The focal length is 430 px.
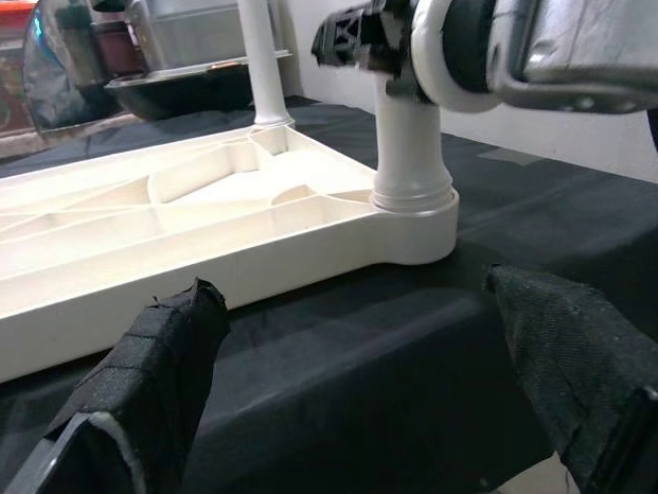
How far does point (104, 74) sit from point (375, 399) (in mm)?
1189

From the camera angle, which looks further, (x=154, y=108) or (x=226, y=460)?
(x=154, y=108)

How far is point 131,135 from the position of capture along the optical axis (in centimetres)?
76.7

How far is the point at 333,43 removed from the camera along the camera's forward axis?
9.23 inches

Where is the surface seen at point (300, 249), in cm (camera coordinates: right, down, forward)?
(-1.5, 0.2, 23.6)

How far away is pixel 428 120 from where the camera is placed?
0.771 feet

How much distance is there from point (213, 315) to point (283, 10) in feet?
2.94

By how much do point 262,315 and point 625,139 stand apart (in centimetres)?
35.7

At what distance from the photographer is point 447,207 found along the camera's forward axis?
25.4 cm

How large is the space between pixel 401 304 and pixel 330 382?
6.2 centimetres

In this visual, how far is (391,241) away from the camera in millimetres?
255

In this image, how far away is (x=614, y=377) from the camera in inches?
2.48

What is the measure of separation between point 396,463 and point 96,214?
0.877 feet

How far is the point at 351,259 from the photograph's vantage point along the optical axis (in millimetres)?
252

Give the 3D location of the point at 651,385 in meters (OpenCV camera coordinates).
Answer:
(0.045, 0.019, 0.059)

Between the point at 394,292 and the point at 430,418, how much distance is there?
6.8 cm

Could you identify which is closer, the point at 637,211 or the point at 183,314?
the point at 183,314

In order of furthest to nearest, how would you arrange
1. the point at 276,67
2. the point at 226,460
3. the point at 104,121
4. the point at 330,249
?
the point at 104,121 → the point at 276,67 → the point at 330,249 → the point at 226,460

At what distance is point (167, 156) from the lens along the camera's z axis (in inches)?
18.94

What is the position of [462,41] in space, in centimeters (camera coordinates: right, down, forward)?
(5.3, -8.1, 16.9)

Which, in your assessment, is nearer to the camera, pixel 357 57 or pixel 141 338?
pixel 141 338

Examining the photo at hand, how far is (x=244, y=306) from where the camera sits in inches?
9.64

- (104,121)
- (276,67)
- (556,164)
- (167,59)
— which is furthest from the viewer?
(104,121)
